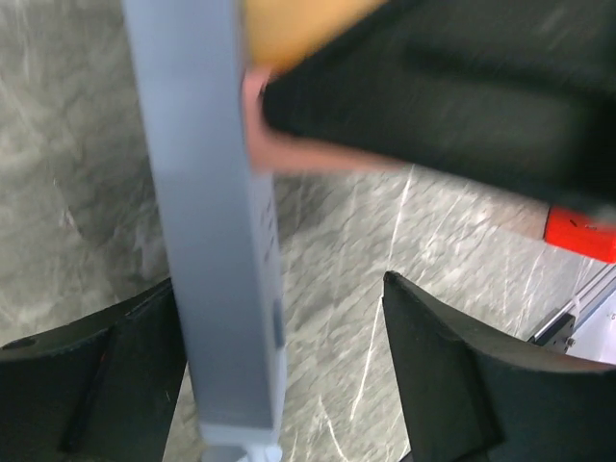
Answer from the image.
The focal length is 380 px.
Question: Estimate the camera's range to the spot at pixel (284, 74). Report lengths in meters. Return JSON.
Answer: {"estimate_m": 0.084}

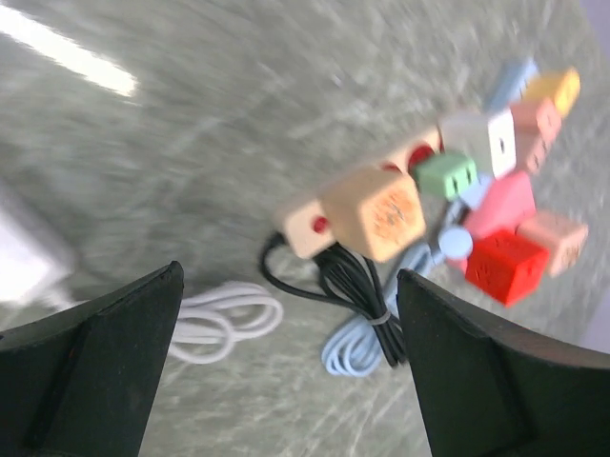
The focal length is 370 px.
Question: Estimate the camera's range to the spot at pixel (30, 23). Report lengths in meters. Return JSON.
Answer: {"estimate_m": 0.222}

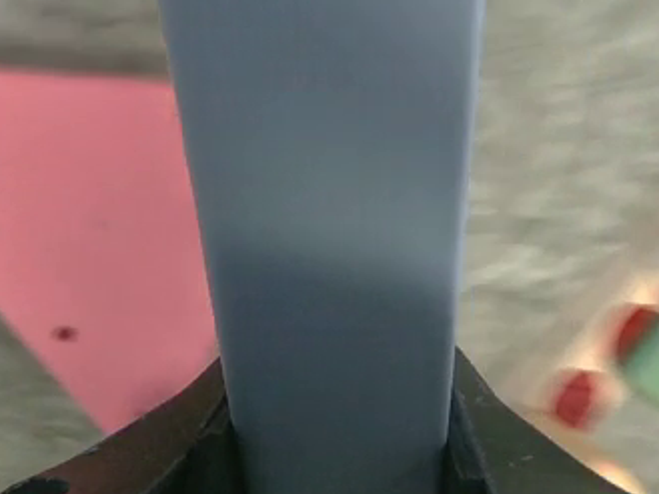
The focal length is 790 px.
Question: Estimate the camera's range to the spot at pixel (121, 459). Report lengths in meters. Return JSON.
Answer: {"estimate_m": 0.087}

